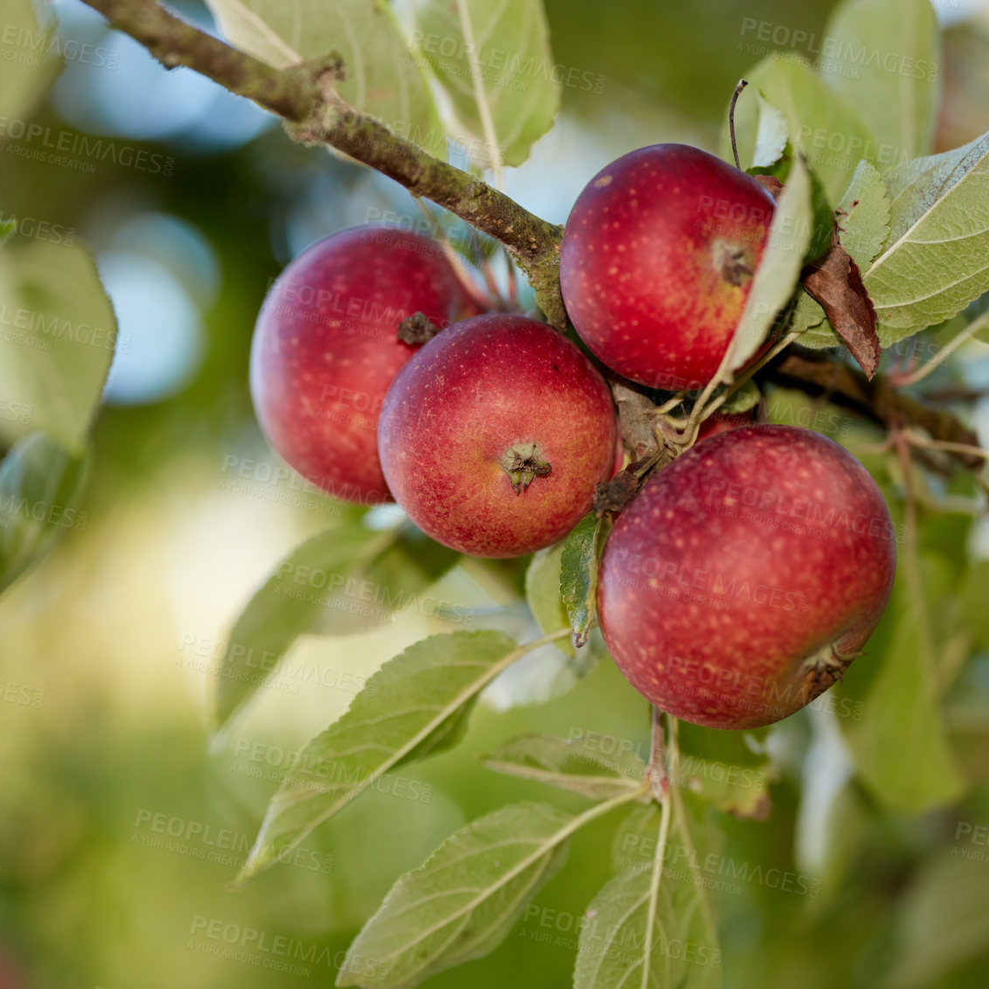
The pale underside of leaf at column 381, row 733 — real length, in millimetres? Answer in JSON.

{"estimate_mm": 88}

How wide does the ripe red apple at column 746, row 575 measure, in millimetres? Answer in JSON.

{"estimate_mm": 67}

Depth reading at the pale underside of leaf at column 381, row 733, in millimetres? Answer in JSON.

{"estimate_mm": 330}

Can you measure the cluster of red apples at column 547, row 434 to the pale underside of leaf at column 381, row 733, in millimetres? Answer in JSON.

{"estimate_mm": 88}

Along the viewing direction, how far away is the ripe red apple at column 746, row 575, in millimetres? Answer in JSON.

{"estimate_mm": 277}

